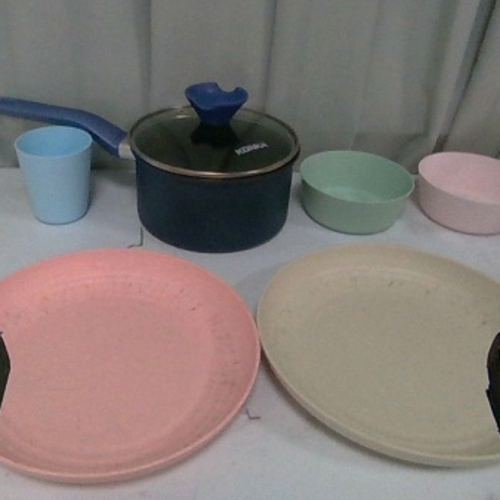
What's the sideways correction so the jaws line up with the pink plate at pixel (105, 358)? 6.5 cm left
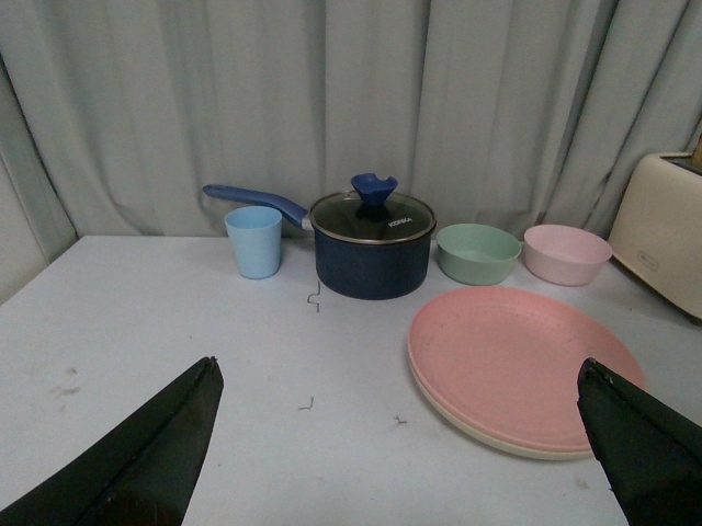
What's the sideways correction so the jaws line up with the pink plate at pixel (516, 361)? 16.8 cm right
